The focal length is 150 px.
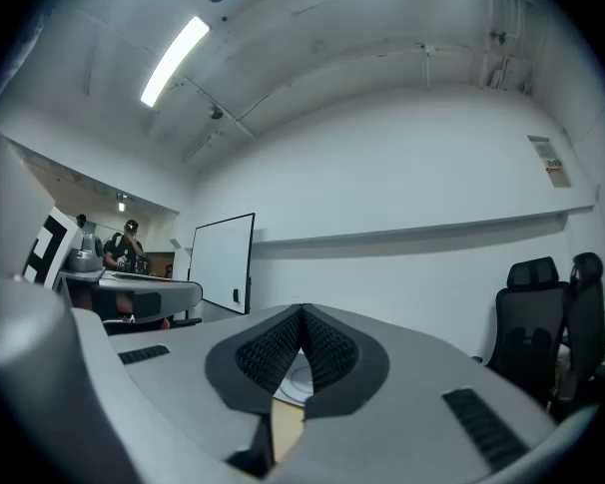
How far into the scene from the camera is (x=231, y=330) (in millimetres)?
69

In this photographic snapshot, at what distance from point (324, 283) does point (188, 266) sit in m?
2.319

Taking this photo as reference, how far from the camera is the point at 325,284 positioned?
114.1 cm

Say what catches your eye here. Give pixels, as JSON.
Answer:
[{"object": "plate", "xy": [296, 376]}]

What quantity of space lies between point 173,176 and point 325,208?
3185 millimetres

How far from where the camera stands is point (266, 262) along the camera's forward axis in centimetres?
150.2

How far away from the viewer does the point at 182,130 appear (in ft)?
5.783

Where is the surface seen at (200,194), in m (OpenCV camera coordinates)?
(-2.008, -0.916, 2.555)

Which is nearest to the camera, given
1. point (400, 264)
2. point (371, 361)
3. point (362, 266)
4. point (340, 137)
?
point (371, 361)

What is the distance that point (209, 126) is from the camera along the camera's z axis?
1.773 metres

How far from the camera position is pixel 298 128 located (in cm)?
154.9

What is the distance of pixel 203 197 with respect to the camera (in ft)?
7.946

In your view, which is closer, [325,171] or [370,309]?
[370,309]

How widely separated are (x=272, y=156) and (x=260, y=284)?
148.1 cm

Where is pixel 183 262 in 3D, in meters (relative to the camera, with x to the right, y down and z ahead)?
(-2.130, 0.393, 2.304)

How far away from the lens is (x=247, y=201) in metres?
1.672

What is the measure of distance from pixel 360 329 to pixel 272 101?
7.301ft

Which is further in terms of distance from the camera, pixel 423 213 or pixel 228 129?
pixel 228 129
